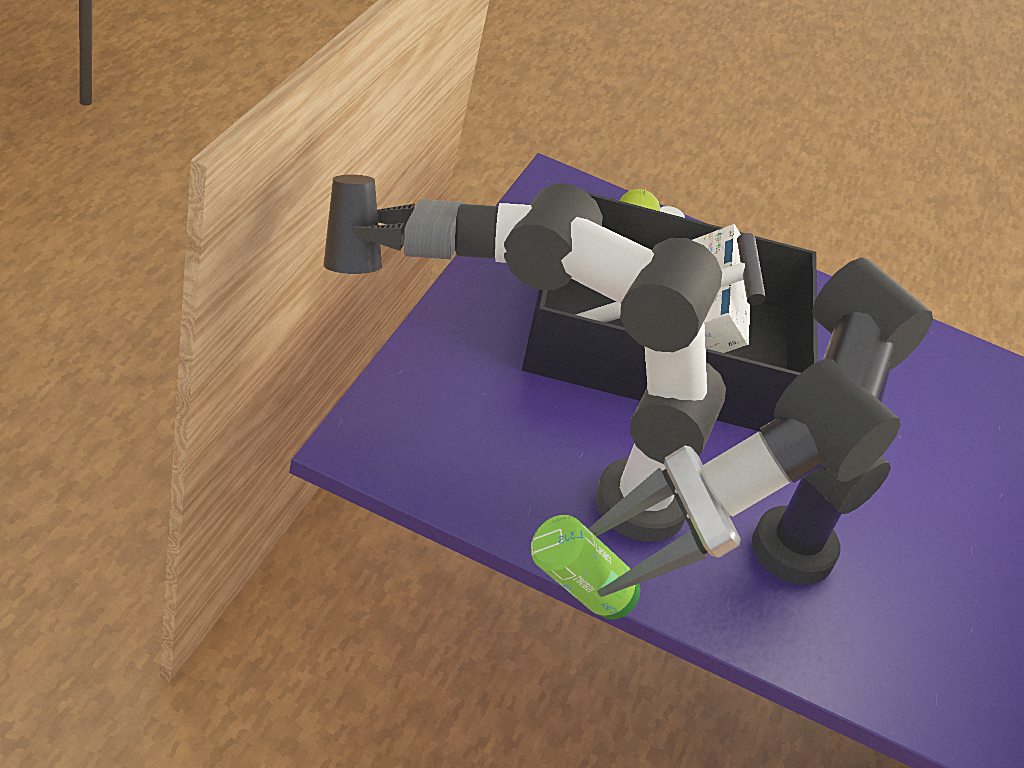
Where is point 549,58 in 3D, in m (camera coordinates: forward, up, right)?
(3.890, 0.882, 0.102)

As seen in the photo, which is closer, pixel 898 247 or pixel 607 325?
pixel 607 325

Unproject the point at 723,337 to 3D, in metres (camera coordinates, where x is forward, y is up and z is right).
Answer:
(2.031, 0.066, 0.299)

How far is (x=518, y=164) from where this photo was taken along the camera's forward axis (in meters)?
3.502

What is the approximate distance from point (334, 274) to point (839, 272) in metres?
0.907

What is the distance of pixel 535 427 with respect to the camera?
198.5 centimetres

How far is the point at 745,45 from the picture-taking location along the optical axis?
4.165 m

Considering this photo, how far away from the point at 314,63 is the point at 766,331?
0.845 m

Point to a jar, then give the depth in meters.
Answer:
(582, 565), 1.459 meters

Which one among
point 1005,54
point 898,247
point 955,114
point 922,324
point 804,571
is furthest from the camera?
point 1005,54

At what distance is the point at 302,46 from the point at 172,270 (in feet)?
3.160

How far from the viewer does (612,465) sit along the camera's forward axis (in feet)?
6.275

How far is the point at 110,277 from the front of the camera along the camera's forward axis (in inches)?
115.04

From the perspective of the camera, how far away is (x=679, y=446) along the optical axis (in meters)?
1.756

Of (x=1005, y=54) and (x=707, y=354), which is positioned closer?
(x=707, y=354)

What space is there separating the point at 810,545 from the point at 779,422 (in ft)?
1.464

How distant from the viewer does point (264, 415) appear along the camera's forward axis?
7.080 ft

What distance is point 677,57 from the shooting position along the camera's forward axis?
4.035 metres
